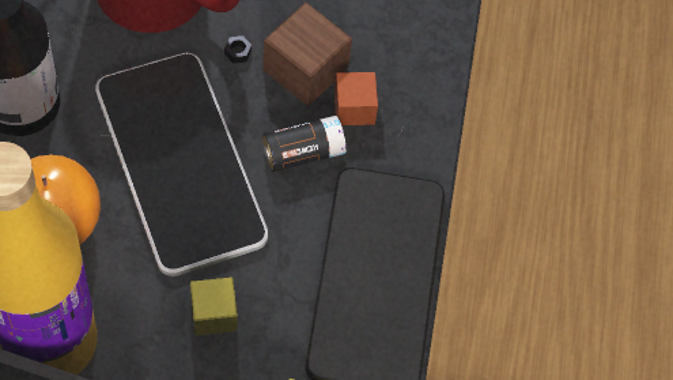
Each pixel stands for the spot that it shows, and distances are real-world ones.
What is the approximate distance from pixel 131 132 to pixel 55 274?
212 millimetres

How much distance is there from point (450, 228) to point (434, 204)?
829mm

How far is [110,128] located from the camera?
1.049 metres

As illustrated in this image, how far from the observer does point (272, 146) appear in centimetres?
102.9

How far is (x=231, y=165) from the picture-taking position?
40.99 inches

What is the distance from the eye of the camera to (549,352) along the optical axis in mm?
1800

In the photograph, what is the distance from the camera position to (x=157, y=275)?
3.322 feet

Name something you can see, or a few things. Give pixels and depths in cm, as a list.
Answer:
- phone (181, 164): 103.9 cm
- block (306, 53): 104.3 cm
- battery (303, 143): 103.3 cm
- bottle (10, 60): 97.1 cm

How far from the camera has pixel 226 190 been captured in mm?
1033

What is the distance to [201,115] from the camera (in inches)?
41.59

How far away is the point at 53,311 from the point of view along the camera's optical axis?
881mm

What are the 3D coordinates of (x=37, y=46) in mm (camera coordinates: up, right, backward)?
(88, -184, -978)

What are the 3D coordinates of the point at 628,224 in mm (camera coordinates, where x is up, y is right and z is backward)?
(-40, 347, -1878)
